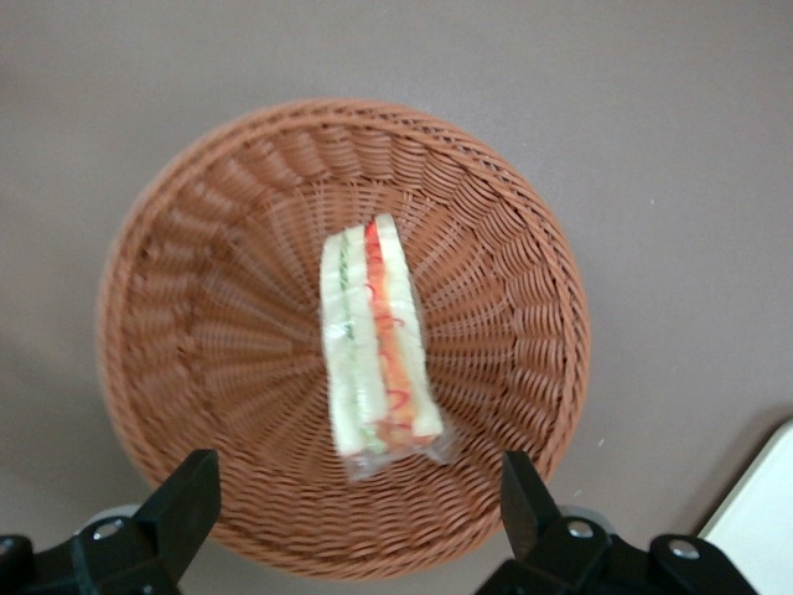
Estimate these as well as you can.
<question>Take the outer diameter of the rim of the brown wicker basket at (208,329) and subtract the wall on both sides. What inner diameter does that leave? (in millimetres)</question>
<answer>272</answer>
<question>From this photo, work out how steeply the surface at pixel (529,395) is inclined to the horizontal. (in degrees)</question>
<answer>64</answer>
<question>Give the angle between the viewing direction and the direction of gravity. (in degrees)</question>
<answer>9</answer>
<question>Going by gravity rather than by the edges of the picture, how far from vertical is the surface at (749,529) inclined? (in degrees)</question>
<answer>89</answer>
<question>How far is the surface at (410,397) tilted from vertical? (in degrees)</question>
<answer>40</answer>
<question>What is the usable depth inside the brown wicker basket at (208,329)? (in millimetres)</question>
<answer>46</answer>
